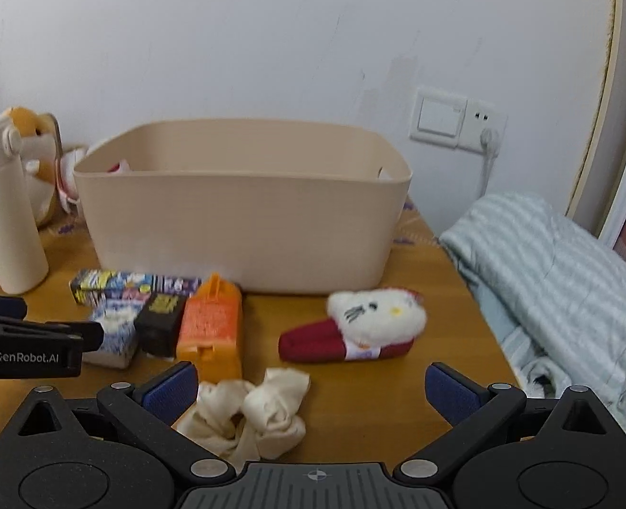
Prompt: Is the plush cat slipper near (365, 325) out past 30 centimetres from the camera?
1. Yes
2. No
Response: 2. No

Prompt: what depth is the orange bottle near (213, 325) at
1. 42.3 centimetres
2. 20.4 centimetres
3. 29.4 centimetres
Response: 2. 20.4 centimetres

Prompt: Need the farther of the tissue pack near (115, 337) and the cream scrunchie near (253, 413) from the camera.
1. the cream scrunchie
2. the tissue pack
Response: 2. the tissue pack

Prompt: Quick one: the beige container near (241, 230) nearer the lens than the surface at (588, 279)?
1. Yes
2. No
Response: 1. Yes

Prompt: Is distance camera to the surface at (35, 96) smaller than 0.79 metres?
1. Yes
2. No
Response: 1. Yes

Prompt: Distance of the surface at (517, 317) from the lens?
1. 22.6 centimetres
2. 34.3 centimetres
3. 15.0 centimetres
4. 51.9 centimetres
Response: 2. 34.3 centimetres

